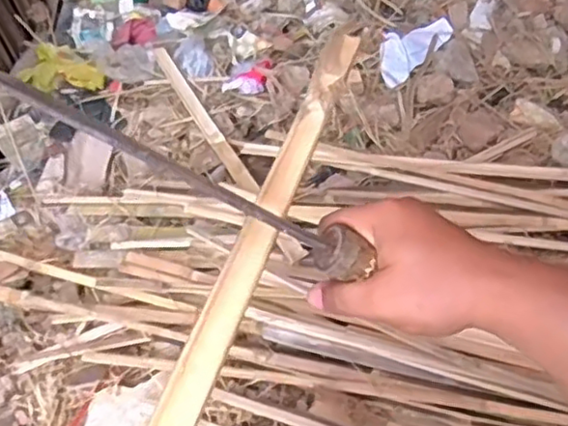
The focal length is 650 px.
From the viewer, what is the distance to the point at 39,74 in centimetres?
119.0

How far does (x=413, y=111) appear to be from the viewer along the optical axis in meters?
1.07

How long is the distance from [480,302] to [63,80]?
1.01 metres

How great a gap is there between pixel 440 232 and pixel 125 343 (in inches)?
23.55

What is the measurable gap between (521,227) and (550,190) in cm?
8.5

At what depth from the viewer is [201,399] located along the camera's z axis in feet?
1.16

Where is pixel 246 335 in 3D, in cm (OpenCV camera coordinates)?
(-4.4, 15.0, 81.4)

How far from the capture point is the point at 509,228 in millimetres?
861

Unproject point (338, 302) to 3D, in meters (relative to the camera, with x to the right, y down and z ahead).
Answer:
(0.034, 0.055, 0.398)

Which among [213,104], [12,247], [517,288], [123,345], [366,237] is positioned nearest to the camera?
[517,288]

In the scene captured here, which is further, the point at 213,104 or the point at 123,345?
the point at 213,104

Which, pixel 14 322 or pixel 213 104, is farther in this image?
pixel 213 104

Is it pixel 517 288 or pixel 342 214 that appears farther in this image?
pixel 342 214

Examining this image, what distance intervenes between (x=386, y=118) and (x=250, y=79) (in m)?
0.24

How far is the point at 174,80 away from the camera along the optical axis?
116.0cm

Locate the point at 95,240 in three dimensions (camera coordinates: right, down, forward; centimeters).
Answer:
(-27.0, 3.8, 98.0)

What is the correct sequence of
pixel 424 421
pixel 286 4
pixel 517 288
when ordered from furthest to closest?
pixel 286 4 > pixel 424 421 > pixel 517 288

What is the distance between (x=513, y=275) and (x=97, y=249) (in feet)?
2.39

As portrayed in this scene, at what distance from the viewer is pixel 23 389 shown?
2.815 ft

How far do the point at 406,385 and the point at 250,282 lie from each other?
44.9 centimetres

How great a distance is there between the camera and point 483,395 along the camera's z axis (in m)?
0.73

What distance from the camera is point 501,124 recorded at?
3.355 ft

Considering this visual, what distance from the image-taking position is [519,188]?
900mm
